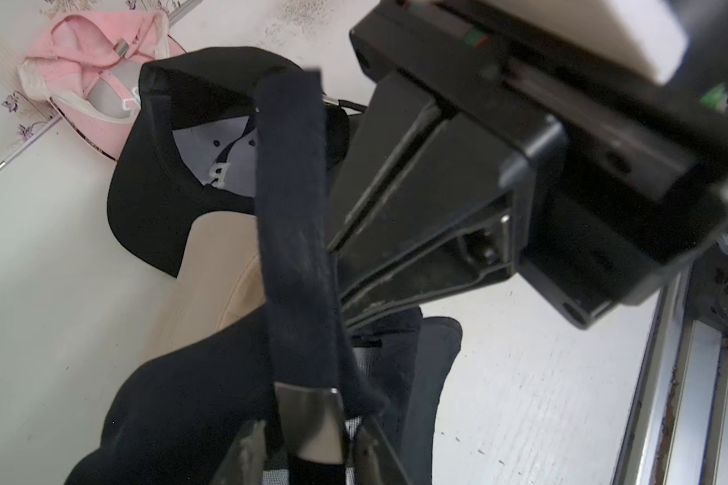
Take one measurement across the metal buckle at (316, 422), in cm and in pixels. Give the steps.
True span: about 1.4 cm
Edges: (281, 423), (344, 422)
Span in pixels = sqrt((344 - 281)^2 + (423 - 422)^2) = 63 px
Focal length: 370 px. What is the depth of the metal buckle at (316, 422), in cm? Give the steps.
Depth = focal length * true span / span in pixels = 370 * 1.4 / 63 = 8.2 cm
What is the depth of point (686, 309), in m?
0.336
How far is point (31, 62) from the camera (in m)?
0.475
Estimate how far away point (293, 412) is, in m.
0.085
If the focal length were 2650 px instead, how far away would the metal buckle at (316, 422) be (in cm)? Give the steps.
Depth = focal length * true span / span in pixels = 2650 * 1.4 / 63 = 58.9 cm
